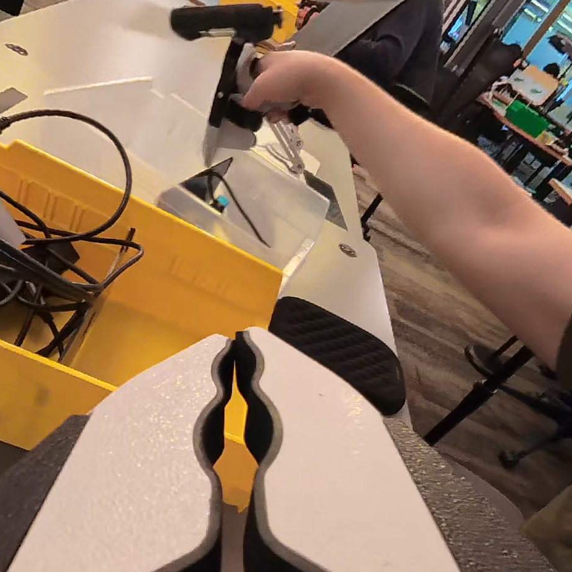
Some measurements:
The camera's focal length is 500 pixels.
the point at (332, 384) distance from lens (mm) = 104
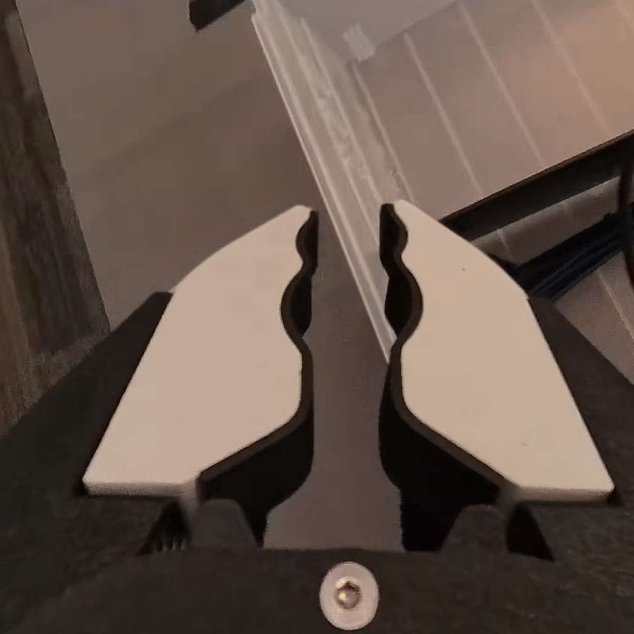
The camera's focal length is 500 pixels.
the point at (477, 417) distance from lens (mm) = 73
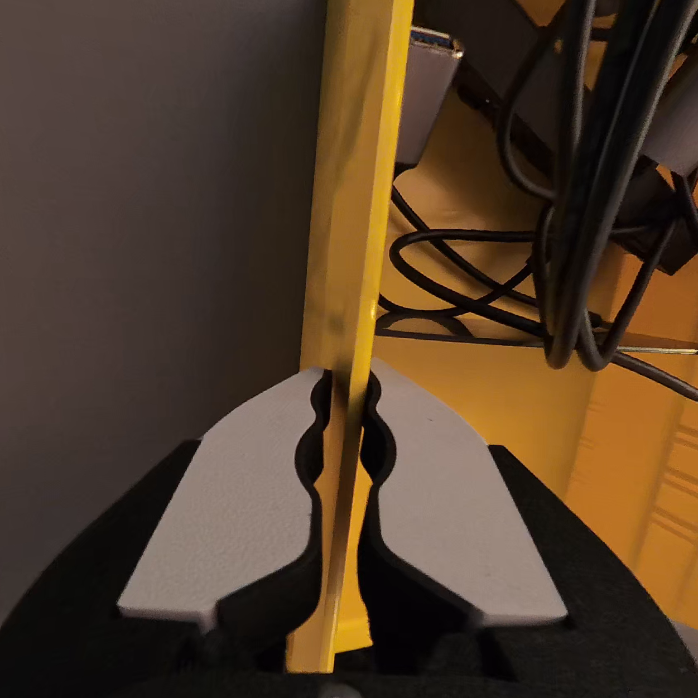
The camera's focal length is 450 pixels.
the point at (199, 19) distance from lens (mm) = 179
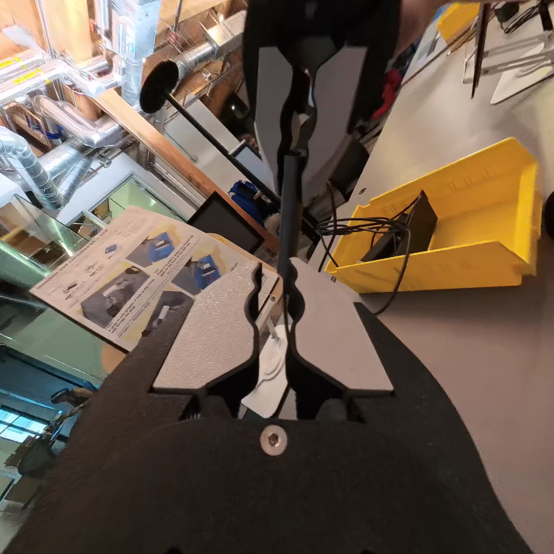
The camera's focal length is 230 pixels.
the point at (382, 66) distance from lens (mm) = 130
